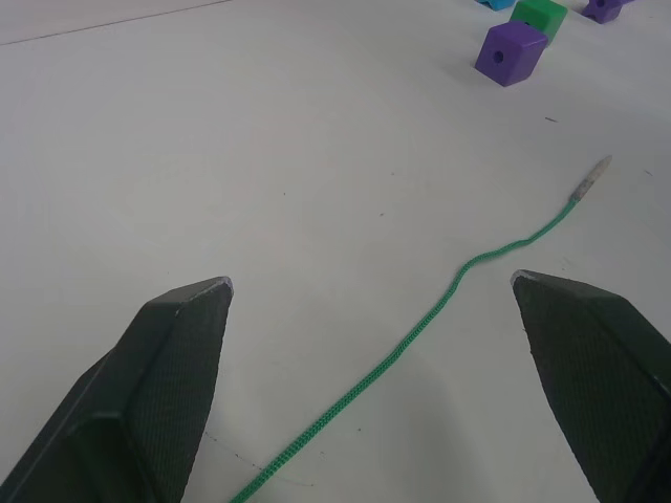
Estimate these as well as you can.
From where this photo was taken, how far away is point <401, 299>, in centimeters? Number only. 15.4
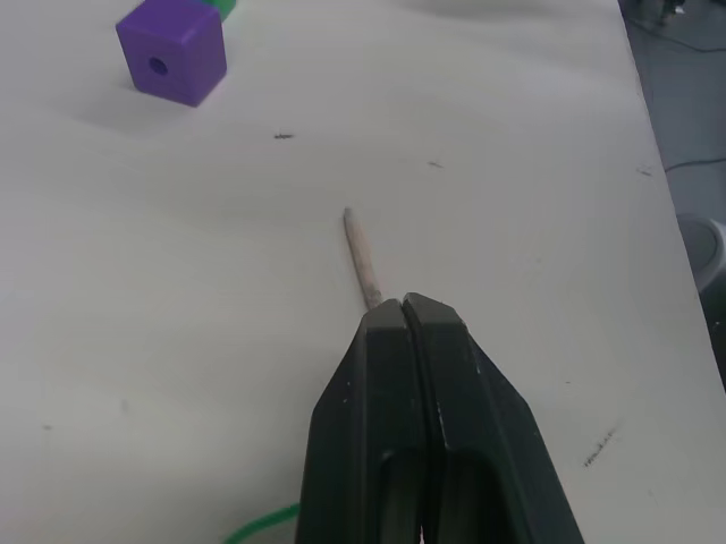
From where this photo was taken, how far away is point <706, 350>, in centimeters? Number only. 14.3
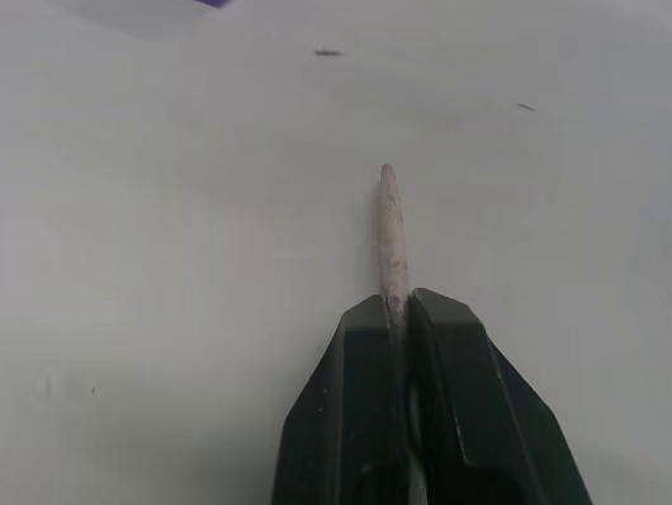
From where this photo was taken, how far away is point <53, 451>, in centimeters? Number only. 8.5
